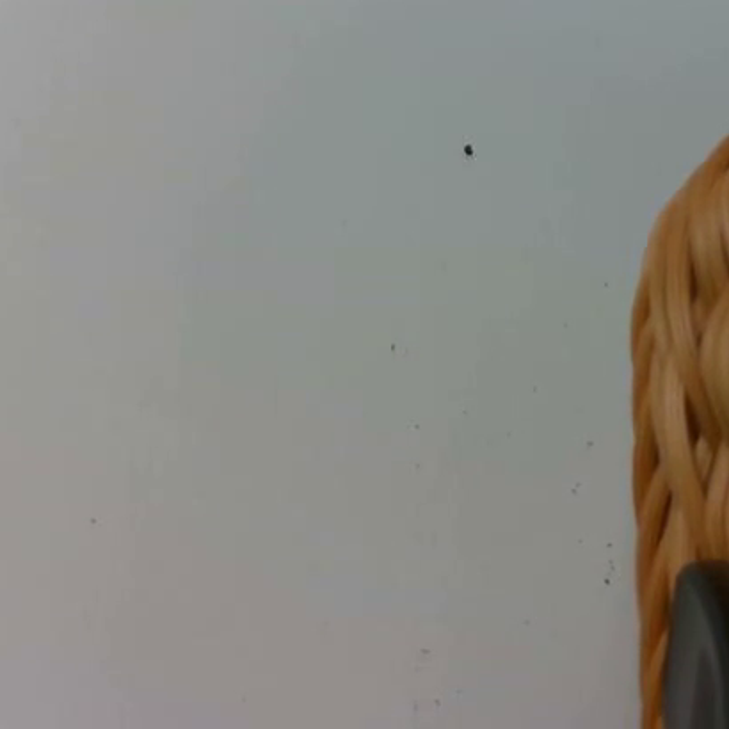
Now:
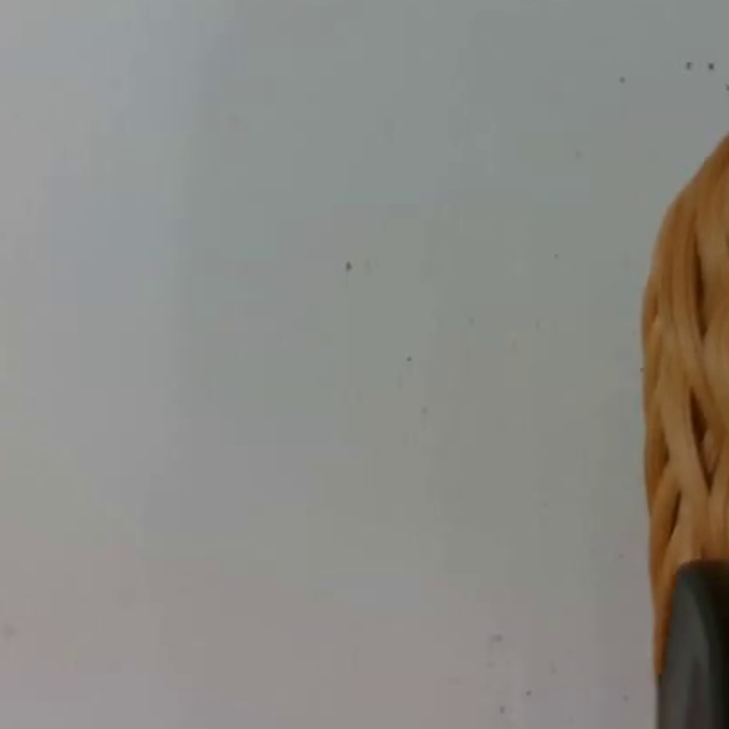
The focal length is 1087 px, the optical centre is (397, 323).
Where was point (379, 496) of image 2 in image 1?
[362, 522]
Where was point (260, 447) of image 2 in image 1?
[291, 458]
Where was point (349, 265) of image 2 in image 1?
[386, 356]
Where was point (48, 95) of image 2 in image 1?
[227, 177]
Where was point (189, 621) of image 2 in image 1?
[207, 564]
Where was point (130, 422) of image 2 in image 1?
[211, 410]
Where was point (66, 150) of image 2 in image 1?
[227, 216]
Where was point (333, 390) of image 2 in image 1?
[352, 437]
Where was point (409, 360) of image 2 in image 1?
[410, 433]
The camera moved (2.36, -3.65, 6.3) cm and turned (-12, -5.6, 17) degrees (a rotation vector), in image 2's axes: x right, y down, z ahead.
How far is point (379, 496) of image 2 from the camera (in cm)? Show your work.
In image 1: (362, 522)
Lens distortion: small
Corrected for the turn = (362, 522) rotated by (12, 5.6, -17) degrees = (493, 281)
Disparity in y = 281 - 496 = -215 px
Pixels from centre = 281 - 323 = -42 px
Depth = (focal length * move down - pixels from centre * move ahead) / disparity = (1087 * (-3.65) - (-42) * 6.3) / (-215) = (-3967.55 - (-264.6)) / (-215) = -3702.95 / (-215) = 17.2 cm
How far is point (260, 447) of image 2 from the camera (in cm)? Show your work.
In image 1: (291, 458)
Lens distortion: small
Corrected for the turn = (291, 458) rotated by (12, 5.6, -17) degrees = (407, 242)
Disparity in y = 242 - 447 = -205 px
Pixels from centre = 242 - 323 = -81 px
Depth = (focal length * move down - pixels from centre * move ahead) / disparity = (1087 * (-3.65) - (-81) * 6.3) / (-205) = (-3967.55 - (-510.3)) / (-205) = -3457.25 / (-205) = 16.9 cm
